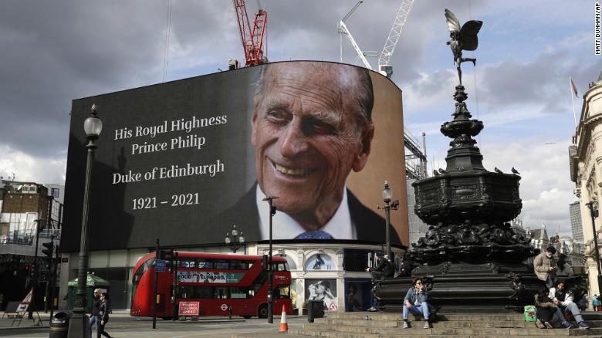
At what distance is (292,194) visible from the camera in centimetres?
5275

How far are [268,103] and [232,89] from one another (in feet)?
16.8

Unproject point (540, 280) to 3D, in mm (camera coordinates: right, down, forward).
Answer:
(5555, 2585, 12633)

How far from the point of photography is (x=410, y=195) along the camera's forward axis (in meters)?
71.7

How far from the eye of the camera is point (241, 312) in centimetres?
3659

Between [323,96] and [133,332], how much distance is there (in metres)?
35.5

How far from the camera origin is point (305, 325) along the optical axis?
1612 centimetres

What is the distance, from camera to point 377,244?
55.4 m

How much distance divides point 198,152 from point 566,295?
4927 centimetres

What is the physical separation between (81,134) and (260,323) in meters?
44.0

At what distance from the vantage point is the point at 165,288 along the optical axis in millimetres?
33719

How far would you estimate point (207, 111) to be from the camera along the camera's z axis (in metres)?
58.5

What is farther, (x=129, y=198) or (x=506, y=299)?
(x=129, y=198)

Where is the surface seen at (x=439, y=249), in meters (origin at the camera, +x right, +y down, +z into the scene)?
(3.38, 1.97, 13.30)

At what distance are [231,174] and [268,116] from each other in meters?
6.98

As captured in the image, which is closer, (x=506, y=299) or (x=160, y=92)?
(x=506, y=299)

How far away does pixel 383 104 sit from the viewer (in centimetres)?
5838

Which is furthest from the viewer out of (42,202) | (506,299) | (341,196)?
(42,202)

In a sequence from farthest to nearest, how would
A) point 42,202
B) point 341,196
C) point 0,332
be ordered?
point 42,202 → point 341,196 → point 0,332

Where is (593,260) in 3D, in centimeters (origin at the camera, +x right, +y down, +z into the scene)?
(3404, 1066, 6350)

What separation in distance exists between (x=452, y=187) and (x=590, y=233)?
2481 inches

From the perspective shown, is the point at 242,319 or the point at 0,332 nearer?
the point at 0,332

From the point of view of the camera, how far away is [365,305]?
2176 inches
